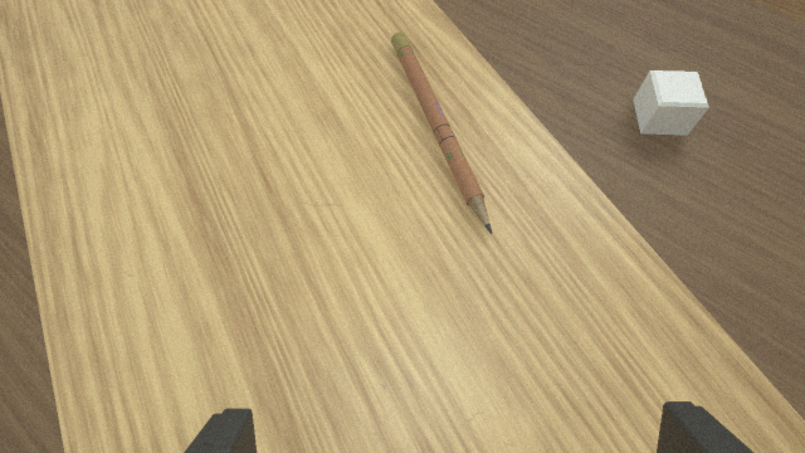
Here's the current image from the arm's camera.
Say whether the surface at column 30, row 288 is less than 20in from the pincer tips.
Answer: yes
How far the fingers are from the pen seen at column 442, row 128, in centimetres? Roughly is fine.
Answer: 16cm
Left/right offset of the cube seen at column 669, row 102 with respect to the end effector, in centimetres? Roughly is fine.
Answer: 11cm to the right
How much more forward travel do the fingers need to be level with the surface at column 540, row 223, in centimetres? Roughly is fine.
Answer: 13cm
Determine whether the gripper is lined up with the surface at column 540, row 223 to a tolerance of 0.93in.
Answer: no
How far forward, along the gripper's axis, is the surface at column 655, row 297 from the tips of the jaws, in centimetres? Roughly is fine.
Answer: 10cm
